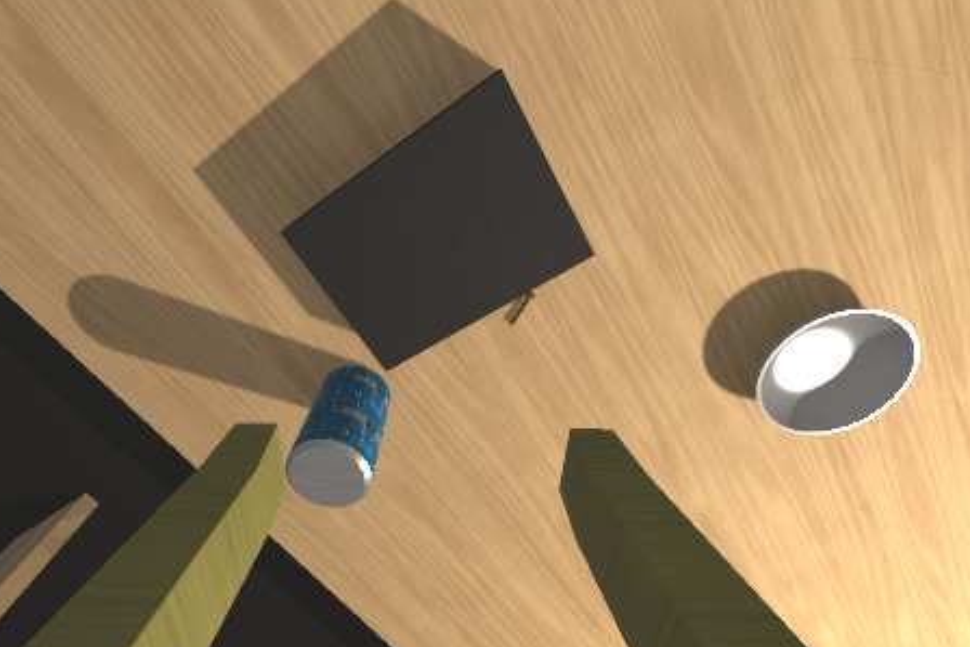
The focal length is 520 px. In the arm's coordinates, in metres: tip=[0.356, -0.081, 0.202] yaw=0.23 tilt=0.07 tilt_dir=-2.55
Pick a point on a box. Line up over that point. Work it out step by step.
Box: at (442, 228)
Spot straight below the gripper: (452, 201)
Offset right in the image ≈ -0.006 m
Offset up in the image ≈ -0.018 m
Image right, in the arm's axes = (cos(yaw), sin(yaw)) = (cos(0.23), sin(0.23)) = (0.974, 0.228)
Image up, in the arm's axes = (-sin(yaw), cos(yaw)) = (-0.228, 0.974)
Move = offset right × image right + offset up × image up = -0.006 × (0.974, 0.228) + (-0.018) × (-0.228, 0.974) = (-0.002, -0.019) m
Target = tip + move = (0.356, -0.081) + (-0.002, -0.019) = (0.354, -0.100) m
Length of the move = √((-0.002)² + (-0.019)²) = 0.019 m
Lined up to begin with (within 0.02 m)? 0.019 < 0.02, so yes
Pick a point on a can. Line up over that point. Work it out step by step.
Can: at (341, 438)
Spot straight below the gripper: (452, 201)
Offset right in the image ≈ -0.073 m
Offset up in the image ≈ -0.155 m
Image right, in the arm's axes = (cos(yaw), sin(yaw)) = (cos(0.23), sin(0.23)) = (0.974, 0.228)
Image up, in the arm's axes = (-sin(yaw), cos(yaw)) = (-0.228, 0.974)
Move = offset right × image right + offset up × image up = -0.073 × (0.974, 0.228) + (-0.155) × (-0.228, 0.974) = (-0.036, -0.168) m
Target = tip + move = (0.356, -0.081) + (-0.036, -0.168) = (0.320, -0.249) m
Length of the move = √((-0.036)² + (-0.168)²) = 0.172 m
Lined up to begin with (within 0.02 m)? 0.172 ≥ 0.02, so no
